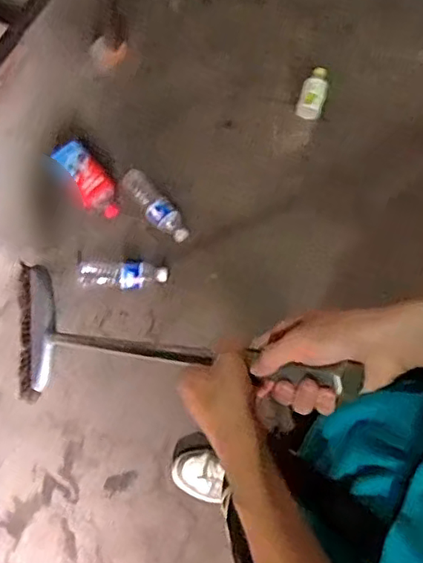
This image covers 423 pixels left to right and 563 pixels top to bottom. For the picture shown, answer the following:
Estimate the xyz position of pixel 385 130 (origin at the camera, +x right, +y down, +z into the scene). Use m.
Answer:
(0.478, -0.420, 1.638)

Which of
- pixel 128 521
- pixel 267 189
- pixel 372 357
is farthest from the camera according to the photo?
pixel 267 189

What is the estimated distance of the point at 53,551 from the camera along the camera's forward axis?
4.119 ft

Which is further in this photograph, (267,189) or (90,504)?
(267,189)

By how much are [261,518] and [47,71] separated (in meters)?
1.35

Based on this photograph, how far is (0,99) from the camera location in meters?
1.44

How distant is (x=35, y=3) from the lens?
1.42m

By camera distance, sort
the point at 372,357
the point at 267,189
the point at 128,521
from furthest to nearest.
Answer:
the point at 267,189 → the point at 128,521 → the point at 372,357

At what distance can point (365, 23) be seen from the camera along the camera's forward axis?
1.60 metres

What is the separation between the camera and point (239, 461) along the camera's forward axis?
1.483 ft

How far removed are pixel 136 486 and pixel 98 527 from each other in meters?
0.12

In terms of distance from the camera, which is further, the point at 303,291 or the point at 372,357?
the point at 303,291

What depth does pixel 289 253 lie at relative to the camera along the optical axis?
64.06 inches

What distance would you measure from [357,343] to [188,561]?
3.310 ft

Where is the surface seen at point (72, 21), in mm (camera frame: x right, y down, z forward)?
(-368, -690, 1490)

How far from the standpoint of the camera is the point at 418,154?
166.7cm

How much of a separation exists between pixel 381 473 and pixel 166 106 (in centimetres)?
129.5

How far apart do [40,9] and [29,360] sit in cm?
91.3

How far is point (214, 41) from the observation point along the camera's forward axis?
5.119 ft

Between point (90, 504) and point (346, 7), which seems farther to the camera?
point (346, 7)

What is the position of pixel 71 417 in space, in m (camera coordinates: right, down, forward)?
(-0.321, 0.310, 1.321)

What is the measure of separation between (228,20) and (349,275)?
2.564ft

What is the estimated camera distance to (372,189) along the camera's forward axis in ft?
5.31
